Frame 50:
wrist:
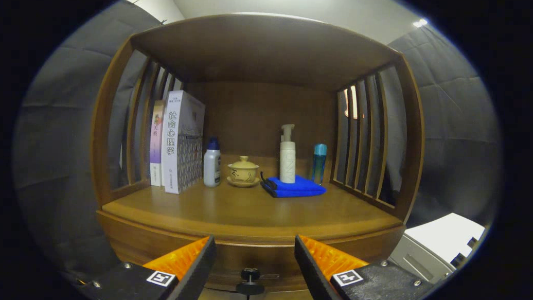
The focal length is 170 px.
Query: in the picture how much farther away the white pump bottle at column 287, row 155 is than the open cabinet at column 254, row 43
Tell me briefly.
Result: About 6.5 inches.
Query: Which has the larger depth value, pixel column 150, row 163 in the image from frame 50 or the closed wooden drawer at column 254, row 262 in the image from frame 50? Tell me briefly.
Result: Pixel column 150, row 163 in the image from frame 50 is further away.
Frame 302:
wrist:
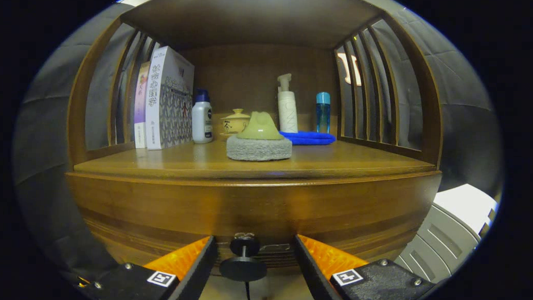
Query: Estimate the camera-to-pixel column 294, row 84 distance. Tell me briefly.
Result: Somewhere near 18.3 inches.
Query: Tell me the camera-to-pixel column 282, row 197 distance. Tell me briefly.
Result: Approximately 5.1 inches.
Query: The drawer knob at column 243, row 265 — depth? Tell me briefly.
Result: Depth: 3.7 inches.
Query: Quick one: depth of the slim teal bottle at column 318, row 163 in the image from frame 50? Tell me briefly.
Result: 17.6 inches from the camera.
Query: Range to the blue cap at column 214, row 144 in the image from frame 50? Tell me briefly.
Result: That's 15.4 inches.
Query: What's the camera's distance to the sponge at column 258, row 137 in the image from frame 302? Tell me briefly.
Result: 6.9 inches from the camera.
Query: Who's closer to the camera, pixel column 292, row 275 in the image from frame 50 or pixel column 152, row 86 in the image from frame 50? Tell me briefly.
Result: It's pixel column 292, row 275 in the image from frame 50.
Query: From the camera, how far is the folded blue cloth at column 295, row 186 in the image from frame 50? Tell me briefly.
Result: It's roughly 14.9 inches from the lens.
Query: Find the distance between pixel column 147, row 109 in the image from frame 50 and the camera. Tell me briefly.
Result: Maybe 12.2 inches.
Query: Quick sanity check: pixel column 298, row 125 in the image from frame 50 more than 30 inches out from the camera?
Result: no
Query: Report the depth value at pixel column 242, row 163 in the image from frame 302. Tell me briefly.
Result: Estimated at 6.2 inches.
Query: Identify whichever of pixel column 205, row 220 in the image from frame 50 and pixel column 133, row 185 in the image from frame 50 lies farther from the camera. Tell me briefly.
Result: Pixel column 133, row 185 in the image from frame 50 is further.
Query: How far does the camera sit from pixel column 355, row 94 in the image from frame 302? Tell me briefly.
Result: 14.6 inches from the camera.
